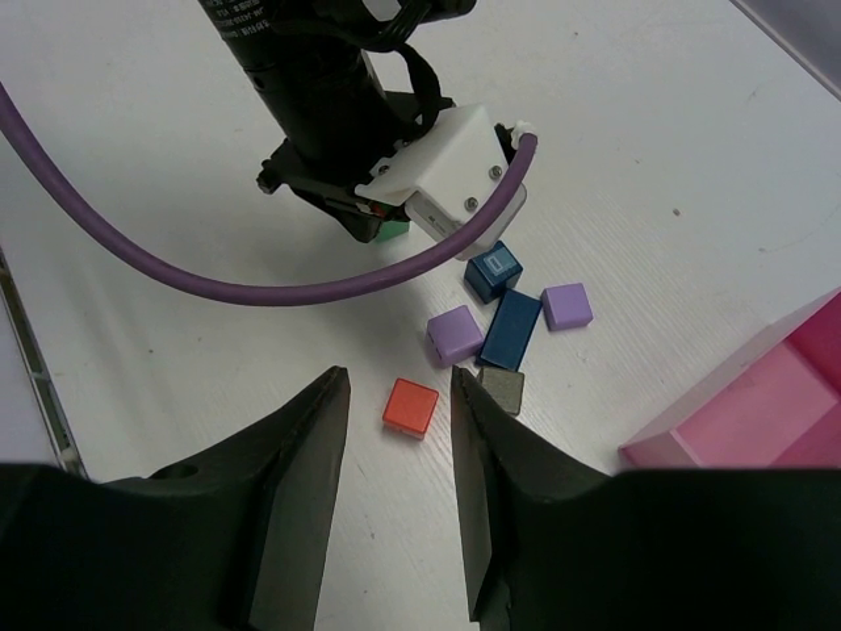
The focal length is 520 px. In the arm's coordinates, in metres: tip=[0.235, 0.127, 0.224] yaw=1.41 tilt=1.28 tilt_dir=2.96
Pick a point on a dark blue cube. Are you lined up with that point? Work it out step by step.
Dark blue cube: at (506, 341)
Going straight down, the gripper lands at: (396, 467)
Error right in the picture ≈ 0.075 m
Error up in the picture ≈ 0.086 m
Picture right, in the arm's axes = (cos(yaw), sin(yaw)) = (cos(1.41), sin(1.41)) = (0.160, 0.987)
Picture up, in the arm's axes = (-sin(yaw), cos(yaw)) = (-0.987, 0.160)
Move = error right × picture right + error up × picture up = 0.075 × (0.160, 0.987) + 0.086 × (-0.987, 0.160) = (-0.073, 0.088) m
Target = tip + move = (0.235, 0.127) + (-0.073, 0.088) = (0.162, 0.215) m
Distance to move = √((-0.073)² + 0.088²) = 0.114 m
Lined up (within 0.02 m)? 0.114 ≥ 0.02, so no
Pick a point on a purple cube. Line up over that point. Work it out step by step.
Purple cube: at (454, 334)
Going straight down, the gripper lands at: (396, 467)
Error right in the picture ≈ 0.036 m
Error up in the picture ≈ 0.085 m
Picture right, in the arm's axes = (cos(yaw), sin(yaw)) = (cos(1.41), sin(1.41)) = (0.160, 0.987)
Picture up, in the arm's axes = (-sin(yaw), cos(yaw)) = (-0.987, 0.160)
Move = error right × picture right + error up × picture up = 0.036 × (0.160, 0.987) + 0.085 × (-0.987, 0.160) = (-0.078, 0.049) m
Target = tip + move = (0.235, 0.127) + (-0.078, 0.049) = (0.157, 0.176) m
Distance to move = √((-0.078)² + 0.049²) = 0.092 m
Already lined up (within 0.02 m)? 0.092 ≥ 0.02, so no
